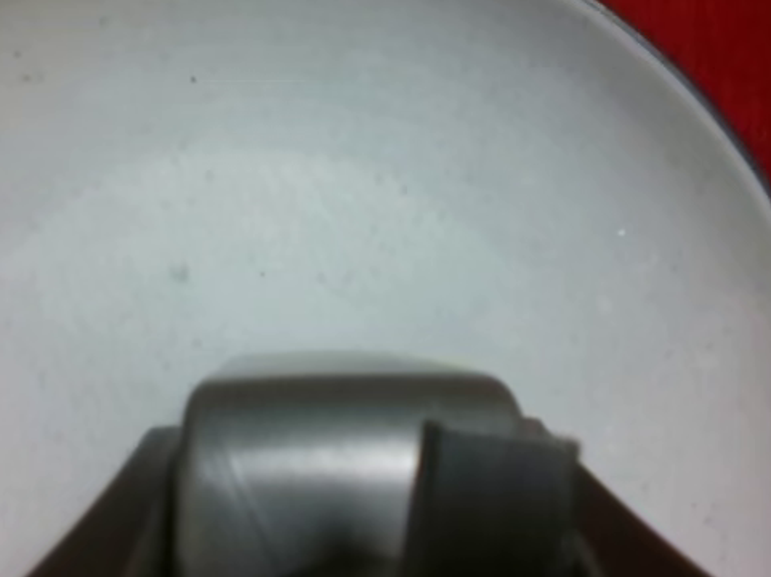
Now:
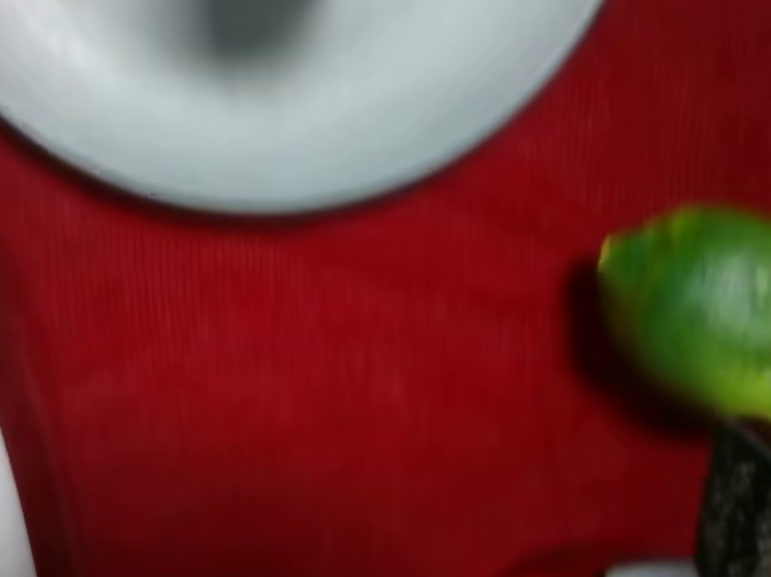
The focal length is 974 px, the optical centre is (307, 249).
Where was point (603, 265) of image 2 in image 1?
out of view
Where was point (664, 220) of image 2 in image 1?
out of view
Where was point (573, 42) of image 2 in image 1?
out of view
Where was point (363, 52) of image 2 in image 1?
out of view
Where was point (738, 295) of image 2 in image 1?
out of view
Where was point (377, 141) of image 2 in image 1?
out of view
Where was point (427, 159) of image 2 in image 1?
out of view
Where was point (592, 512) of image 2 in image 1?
out of view
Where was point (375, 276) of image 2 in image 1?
out of view
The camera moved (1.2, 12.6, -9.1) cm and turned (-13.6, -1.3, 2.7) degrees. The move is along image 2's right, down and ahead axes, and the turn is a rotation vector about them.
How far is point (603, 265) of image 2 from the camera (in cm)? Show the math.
Same point in image 1: out of view, so can't triangulate
Depth ≈ 29.9 cm
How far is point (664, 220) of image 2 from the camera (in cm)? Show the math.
Same point in image 1: out of view, so can't triangulate
Depth ≈ 29.0 cm
